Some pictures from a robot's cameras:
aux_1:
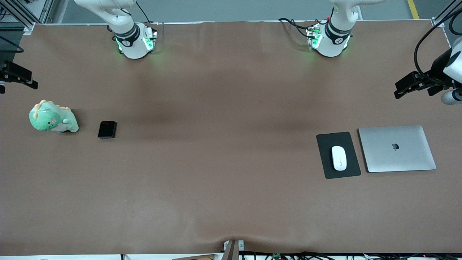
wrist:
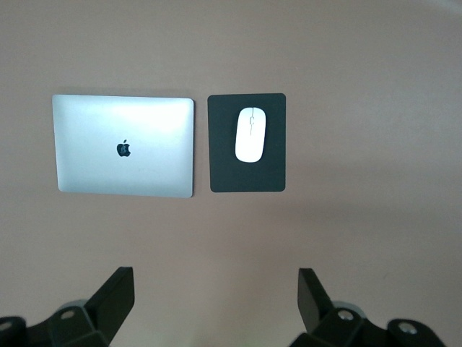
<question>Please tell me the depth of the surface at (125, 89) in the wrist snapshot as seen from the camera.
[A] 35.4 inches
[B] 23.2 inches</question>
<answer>[B]</answer>
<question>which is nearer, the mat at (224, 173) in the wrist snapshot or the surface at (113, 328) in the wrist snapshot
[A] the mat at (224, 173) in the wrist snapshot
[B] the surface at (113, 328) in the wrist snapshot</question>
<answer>[B]</answer>
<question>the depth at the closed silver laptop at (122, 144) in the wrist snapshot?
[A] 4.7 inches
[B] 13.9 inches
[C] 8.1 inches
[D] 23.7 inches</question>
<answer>[D]</answer>
